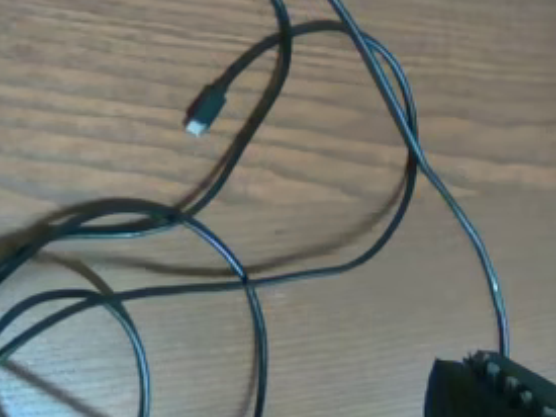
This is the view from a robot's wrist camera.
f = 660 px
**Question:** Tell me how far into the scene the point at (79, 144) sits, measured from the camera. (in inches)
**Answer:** 12.4 inches

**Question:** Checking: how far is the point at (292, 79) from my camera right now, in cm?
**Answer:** 38.4 centimetres

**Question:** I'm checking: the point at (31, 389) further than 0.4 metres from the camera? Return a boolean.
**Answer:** False

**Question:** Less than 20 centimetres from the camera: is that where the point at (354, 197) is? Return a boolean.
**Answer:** False

